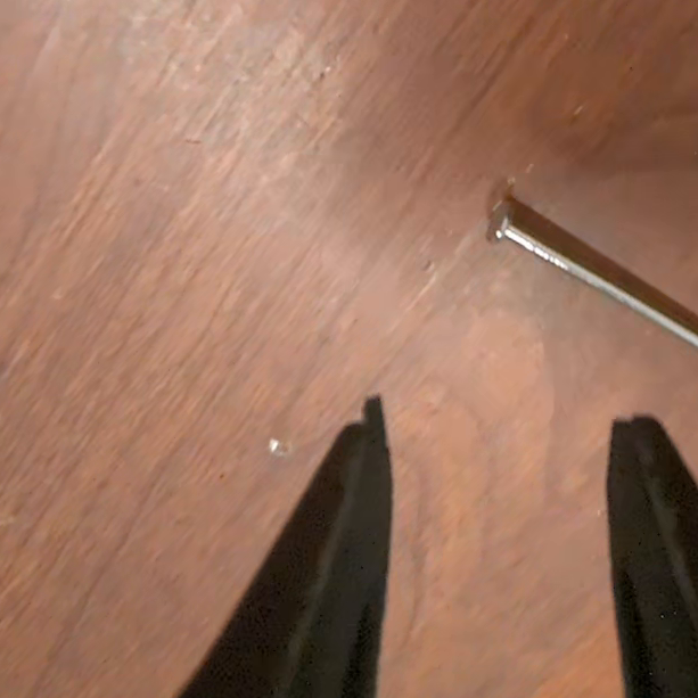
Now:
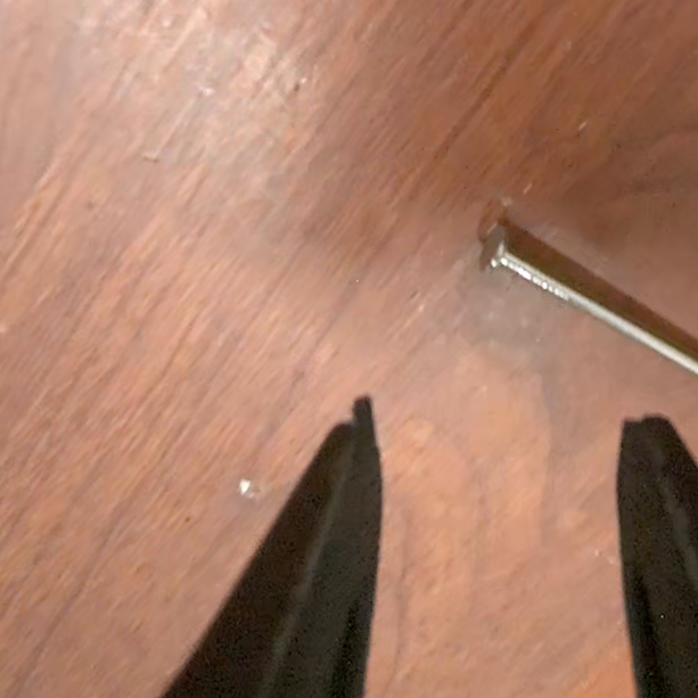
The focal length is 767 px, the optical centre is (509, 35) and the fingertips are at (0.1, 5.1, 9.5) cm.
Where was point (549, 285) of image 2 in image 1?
[551, 256]
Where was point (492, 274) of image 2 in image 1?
[499, 247]
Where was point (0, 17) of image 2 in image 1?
[62, 13]
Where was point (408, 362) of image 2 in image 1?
[422, 329]
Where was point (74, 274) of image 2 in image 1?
[123, 246]
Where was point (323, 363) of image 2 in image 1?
[345, 330]
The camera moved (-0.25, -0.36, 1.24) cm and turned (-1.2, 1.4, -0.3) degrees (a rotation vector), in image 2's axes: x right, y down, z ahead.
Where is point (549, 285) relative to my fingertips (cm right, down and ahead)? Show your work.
Same point in image 1: (551, 256)
Lens distortion: small
Without the rotation = (551, 256) rotated by (1.2, -1.4, 0.3) degrees = (531, 239)
Shift in y = 239 − 285 = -46 px
Pixels from centre = 239 − 35 = 204 px
Depth = (focal length × move down − pixels from centre × move ahead) ÷ shift = (767 × (-0.36) − 204 × 1.24) ÷ (-46) = (-276.12 − 252.96) ÷ (-46) = -529.08 ÷ (-46) = 11.5 cm
Right of the camera ≈ 0.6 cm
Down from the camera ≈ 3.5 cm
From the fingertips = (right, down, depth) − fingertips = (0.6, 3.5, 11.5) − (0.1, 5.1, 9.5) = (0.5, -1.6, 2.0) cm
Would the fingertips close on that exact spot? no
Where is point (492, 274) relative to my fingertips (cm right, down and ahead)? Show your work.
Same point in image 1: (499, 247)
Lens distortion: small
Without the rotation = (499, 247) rotated by (1.2, -1.4, 0.3) degrees = (479, 230)
Shift in y = 230 − 274 = -44 px
Pixels from centre = 230 − 35 = 195 px
Depth = (focal length × move down − pixels from centre × move ahead) ÷ shift = (767 × (-0.36) − 195 × 1.24) ÷ (-44) = (-276.12 − 241.8) ÷ (-44) = -517.92 ÷ (-44) = 11.8 cm
Right of the camera ≈ -0.3 cm
Down from the camera ≈ 3.4 cm
From the fingertips = (right, down, depth) − fingertips = (-0.3, 3.4, 11.8) − (0.1, 5.1, 9.5) = (-0.4, -1.7, 2.3) cm
Would the fingertips close on that exact spot? no
